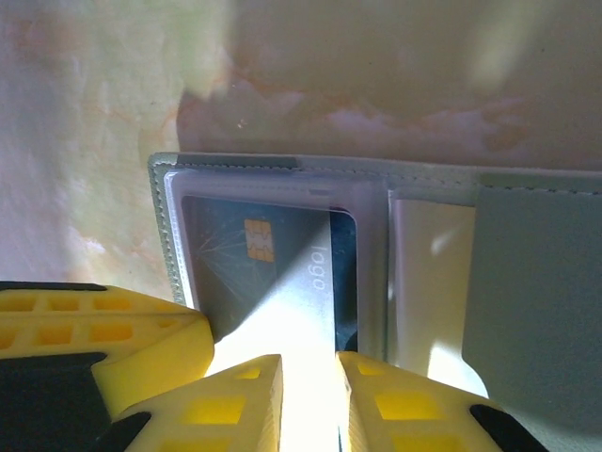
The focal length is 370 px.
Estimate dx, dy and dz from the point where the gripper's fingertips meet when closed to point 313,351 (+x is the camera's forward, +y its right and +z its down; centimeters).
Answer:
(0.9, 0.1, -0.2)

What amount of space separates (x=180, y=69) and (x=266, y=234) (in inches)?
2.37

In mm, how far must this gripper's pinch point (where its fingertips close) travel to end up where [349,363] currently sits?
15

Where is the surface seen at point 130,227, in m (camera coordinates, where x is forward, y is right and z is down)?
(0.156, -0.074, 0.000)

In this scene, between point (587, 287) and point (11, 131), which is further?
point (11, 131)

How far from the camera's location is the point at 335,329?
9.4 cm

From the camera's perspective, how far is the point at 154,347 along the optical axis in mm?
91

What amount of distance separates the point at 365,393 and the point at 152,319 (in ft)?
0.213

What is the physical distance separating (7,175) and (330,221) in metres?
0.233

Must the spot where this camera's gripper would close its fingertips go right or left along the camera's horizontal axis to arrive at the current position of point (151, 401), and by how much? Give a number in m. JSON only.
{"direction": "left", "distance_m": 0.030}

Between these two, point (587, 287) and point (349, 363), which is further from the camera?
point (349, 363)

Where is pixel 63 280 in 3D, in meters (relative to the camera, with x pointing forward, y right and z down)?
(0.218, -0.145, 0.032)

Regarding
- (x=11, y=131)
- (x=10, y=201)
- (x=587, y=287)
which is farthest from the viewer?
(x=10, y=201)

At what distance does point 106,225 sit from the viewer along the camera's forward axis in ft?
0.548

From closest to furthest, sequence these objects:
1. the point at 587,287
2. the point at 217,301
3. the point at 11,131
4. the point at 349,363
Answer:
1. the point at 587,287
2. the point at 349,363
3. the point at 217,301
4. the point at 11,131

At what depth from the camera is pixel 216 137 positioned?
0.365 feet

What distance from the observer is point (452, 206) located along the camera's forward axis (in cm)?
7.5

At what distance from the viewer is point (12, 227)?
0.796ft

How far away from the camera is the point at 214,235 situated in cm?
10.6

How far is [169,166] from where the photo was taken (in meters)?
0.124

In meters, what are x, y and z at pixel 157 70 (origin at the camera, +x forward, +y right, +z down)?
(0.118, -0.047, -0.051)

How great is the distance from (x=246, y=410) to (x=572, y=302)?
6.1 cm

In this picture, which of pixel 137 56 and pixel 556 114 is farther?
pixel 137 56

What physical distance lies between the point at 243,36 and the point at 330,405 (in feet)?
0.346

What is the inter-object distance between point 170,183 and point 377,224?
69 millimetres

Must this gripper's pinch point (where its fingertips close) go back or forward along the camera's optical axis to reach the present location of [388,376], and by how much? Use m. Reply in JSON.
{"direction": "back", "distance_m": 0.018}

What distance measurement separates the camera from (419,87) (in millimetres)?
75
